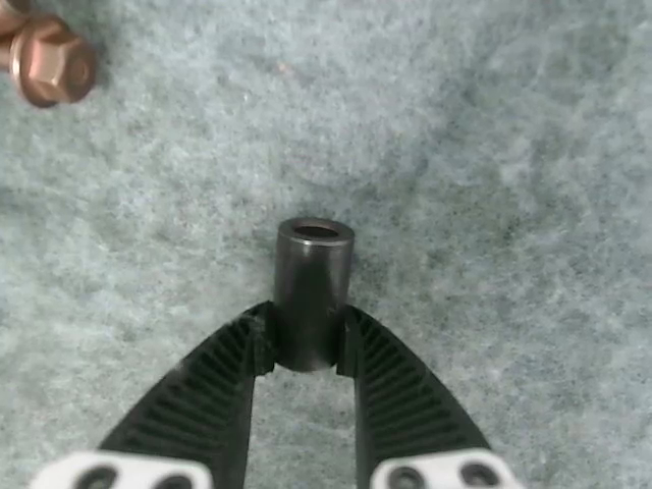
The black sleeve at (x=315, y=289) sits 0.108 m from the camera.
The vector from the black sleeve at (x=315, y=289) to the surface at (x=97, y=305) has a length of 0.063 m.
From where the picture was taken, the surface at (x=403, y=290) is about 0.127 m away.
From the look of it, the surface at (x=266, y=72) is 0.115 m from the camera.
